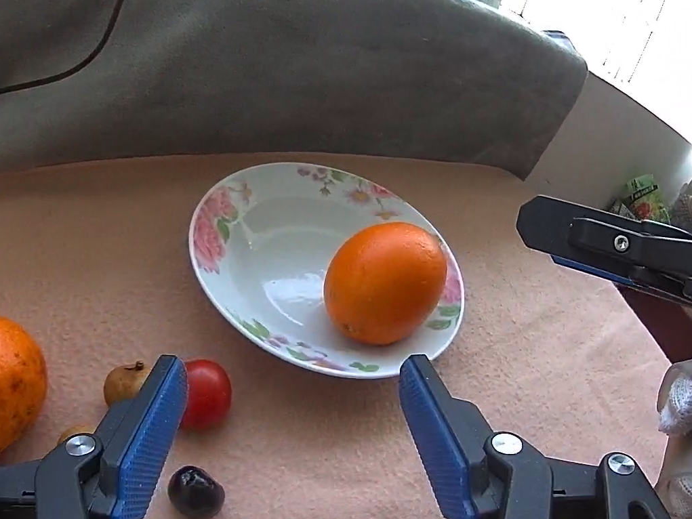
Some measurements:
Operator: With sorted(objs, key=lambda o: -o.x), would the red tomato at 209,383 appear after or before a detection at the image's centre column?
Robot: After.
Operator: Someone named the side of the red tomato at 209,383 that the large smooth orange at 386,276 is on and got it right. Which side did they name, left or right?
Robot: Right.
